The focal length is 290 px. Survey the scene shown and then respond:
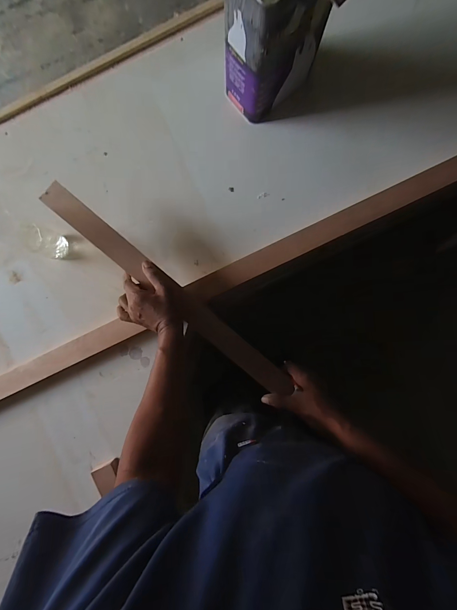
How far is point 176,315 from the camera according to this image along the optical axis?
51.1cm

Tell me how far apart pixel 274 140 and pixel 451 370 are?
1286 millimetres

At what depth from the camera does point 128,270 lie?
1.750 feet

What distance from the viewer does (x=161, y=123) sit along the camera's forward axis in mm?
645

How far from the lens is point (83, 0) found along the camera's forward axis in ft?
4.947

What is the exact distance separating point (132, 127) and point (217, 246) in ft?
1.089

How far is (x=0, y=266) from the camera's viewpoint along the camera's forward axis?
628mm

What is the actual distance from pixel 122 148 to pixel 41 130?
0.187m

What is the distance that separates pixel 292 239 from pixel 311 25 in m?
0.341

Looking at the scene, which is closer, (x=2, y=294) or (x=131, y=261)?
(x=131, y=261)

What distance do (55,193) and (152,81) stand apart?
1.157 feet

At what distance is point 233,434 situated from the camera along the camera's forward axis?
0.532 meters

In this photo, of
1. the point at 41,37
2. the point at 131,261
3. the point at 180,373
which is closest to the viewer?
the point at 180,373

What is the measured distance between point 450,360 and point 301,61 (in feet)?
4.650

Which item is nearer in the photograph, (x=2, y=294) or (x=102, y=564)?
(x=102, y=564)

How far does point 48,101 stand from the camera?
25.43 inches

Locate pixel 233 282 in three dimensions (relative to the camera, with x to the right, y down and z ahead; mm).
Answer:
(9, -45, 592)

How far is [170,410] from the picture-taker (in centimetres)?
41.3

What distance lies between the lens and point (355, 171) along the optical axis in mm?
702

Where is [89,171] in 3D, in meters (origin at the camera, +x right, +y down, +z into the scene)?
(-0.306, -0.293, 0.634)

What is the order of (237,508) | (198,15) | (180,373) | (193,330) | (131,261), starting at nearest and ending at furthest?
(237,508)
(180,373)
(131,261)
(193,330)
(198,15)

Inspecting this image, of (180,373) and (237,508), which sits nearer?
(237,508)

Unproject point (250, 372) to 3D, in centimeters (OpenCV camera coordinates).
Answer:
(4.4, 13.8, 57.6)
